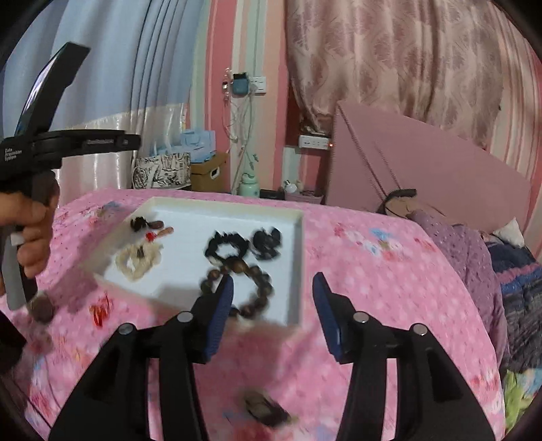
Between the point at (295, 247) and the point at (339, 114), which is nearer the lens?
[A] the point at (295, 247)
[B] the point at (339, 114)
[A] the point at (295, 247)
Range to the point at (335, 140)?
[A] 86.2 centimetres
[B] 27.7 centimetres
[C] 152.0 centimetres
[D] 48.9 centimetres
[A] 86.2 centimetres
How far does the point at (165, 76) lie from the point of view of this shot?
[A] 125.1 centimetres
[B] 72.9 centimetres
[B] 72.9 centimetres
